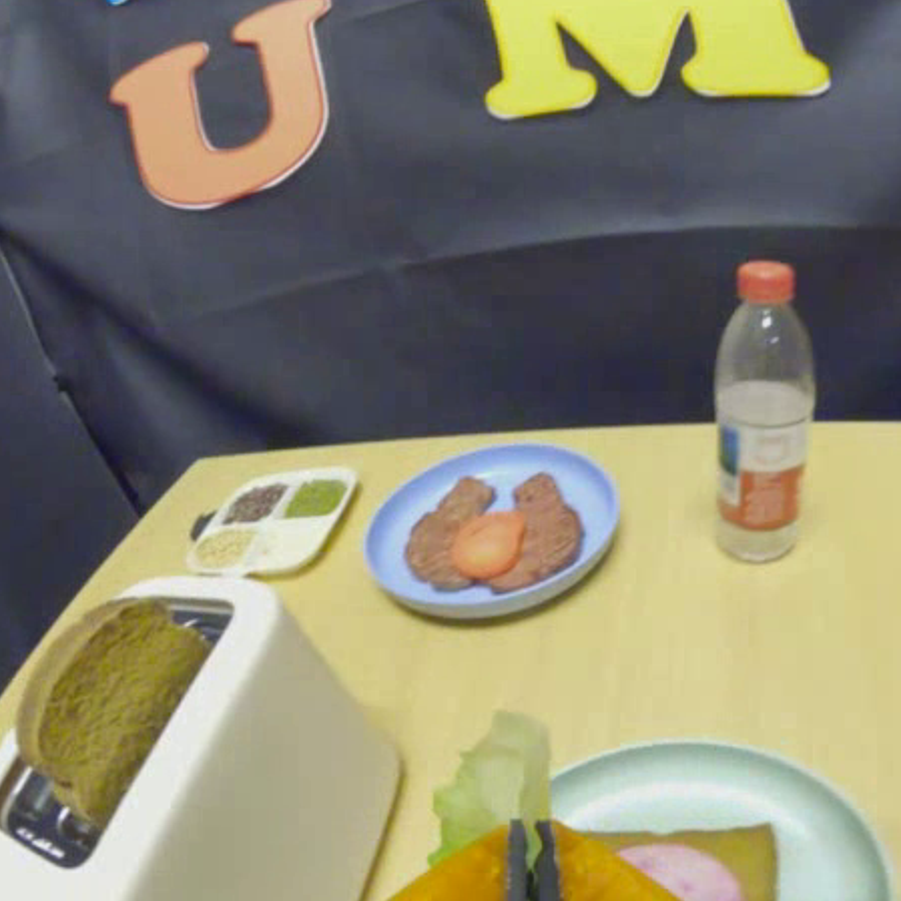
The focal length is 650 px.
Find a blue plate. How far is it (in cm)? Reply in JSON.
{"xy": [500, 462], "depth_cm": 58.3}
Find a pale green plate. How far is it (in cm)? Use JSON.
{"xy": [661, 783], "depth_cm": 30.9}
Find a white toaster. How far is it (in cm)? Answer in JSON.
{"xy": [171, 899], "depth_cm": 16.6}
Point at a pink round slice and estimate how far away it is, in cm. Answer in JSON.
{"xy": [679, 869], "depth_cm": 25.4}
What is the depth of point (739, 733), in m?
0.34
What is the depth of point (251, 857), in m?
0.21
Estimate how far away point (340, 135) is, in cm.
54.5
